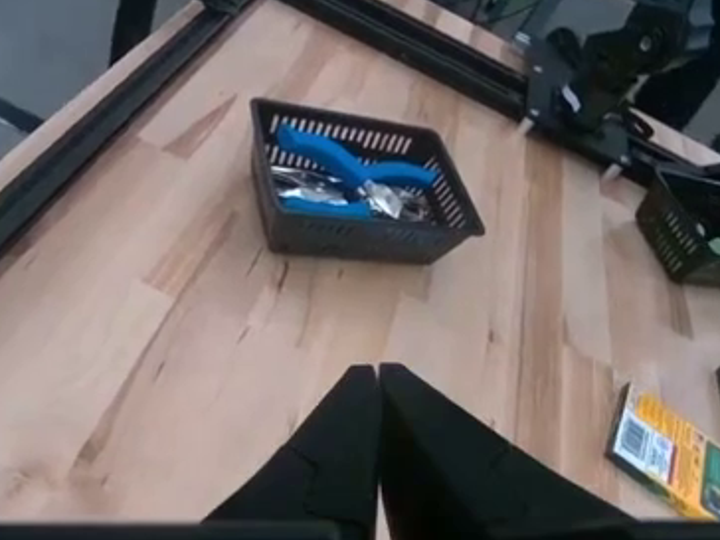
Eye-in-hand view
From this vantage point, how far off is the spot at <351, 297>?
about 436 millimetres
Please identify which of the spot at <28, 236> and the spot at <121, 93> is nearest the camera.
the spot at <28, 236>
Figure out the depth difference between the spot at <475, 175> and the closer spot at <244, 194>
about 139 millimetres
Using depth, how far is the spot at <374, 307> from the spot at <681, 149>?
about 587 millimetres
How far does the spot at <681, 149> lie from the point of view of this shot?
about 833 millimetres
